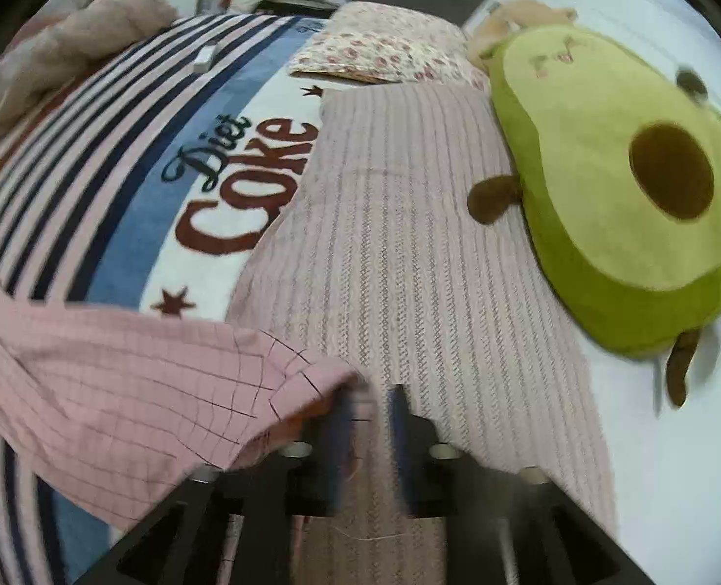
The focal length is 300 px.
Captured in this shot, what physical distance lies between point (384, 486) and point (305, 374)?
0.242 feet

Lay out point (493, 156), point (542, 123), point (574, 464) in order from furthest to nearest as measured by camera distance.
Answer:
point (493, 156) → point (542, 123) → point (574, 464)

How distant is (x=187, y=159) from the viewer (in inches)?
11.27

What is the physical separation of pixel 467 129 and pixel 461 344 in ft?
0.730

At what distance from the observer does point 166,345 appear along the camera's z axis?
18.1 centimetres

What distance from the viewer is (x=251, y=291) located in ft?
0.726

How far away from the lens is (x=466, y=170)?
244 millimetres

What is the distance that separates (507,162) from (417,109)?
0.362ft

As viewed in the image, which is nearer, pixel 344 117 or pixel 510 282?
pixel 510 282

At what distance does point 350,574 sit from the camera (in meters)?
0.104

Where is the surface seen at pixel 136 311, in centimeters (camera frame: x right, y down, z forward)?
(-19.1, 1.2, 20.6)

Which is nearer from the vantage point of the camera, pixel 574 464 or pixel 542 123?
pixel 574 464

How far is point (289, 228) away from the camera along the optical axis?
23.1 centimetres

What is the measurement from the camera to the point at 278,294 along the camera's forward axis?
0.199 meters

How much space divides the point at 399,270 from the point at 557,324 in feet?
0.452

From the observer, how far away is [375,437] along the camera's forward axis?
5.75 inches

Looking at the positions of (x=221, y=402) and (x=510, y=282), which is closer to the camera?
(x=221, y=402)

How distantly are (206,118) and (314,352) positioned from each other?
36.8 centimetres

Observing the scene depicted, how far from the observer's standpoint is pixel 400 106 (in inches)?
11.12

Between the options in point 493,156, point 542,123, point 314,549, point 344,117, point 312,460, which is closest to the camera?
point 312,460

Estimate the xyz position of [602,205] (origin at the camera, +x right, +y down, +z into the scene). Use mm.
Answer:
(184, -72, 169)

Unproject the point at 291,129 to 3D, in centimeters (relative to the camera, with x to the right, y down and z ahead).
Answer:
(-8.9, -21.2, 34.1)

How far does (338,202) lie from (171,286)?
158 millimetres
